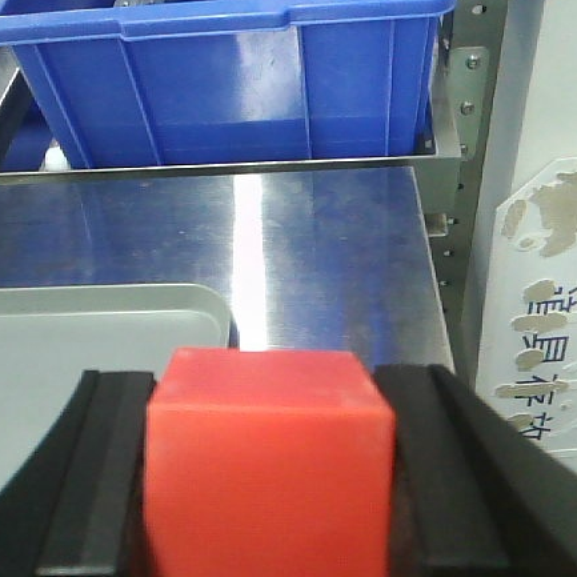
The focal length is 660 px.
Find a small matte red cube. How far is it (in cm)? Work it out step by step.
Location: (264, 437)
Endpoints: (145, 462), (393, 462)
Size in pixels = 393 − 145 = 248 px
True size ≈ 3.3 cm
Depth = focal length × true size / size in pixels = 660 × 3.3 / 248 = 8.8 cm
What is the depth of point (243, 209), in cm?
51.6
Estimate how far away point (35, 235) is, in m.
0.52
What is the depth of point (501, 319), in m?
0.94
